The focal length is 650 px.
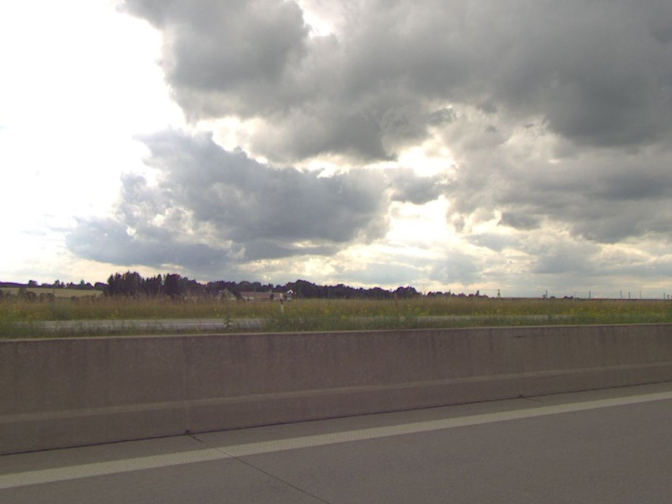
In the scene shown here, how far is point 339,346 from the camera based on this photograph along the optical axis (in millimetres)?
7481

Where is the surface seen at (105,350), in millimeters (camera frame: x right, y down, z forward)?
(-2117, 861, 5748)

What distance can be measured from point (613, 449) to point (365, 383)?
2528mm

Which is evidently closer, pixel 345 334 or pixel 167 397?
pixel 167 397

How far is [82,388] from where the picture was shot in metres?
5.50

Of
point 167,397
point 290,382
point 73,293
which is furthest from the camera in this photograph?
point 73,293

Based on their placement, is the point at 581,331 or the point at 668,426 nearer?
the point at 668,426

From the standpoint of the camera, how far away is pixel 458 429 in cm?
672

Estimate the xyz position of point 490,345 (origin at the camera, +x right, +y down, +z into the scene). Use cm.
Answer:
(201, 120, 914)

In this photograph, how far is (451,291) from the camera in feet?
143

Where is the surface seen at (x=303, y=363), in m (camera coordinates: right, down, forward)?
(-0.37, 1.17, 7.16)

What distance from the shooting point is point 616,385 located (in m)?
10.1

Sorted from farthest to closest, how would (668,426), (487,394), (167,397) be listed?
(487,394) > (668,426) > (167,397)

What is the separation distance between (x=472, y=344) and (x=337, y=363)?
2.31 metres

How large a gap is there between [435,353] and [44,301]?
22.3 m

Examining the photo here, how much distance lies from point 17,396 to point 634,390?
8.19 meters

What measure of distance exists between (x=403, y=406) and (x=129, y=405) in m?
3.31

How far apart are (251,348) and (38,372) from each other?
7.23ft

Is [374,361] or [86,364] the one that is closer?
[86,364]

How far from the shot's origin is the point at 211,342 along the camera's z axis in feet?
21.1

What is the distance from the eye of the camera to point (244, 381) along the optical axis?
6.62 meters

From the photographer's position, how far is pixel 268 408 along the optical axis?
6.68m

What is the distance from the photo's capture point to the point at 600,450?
20.5 feet
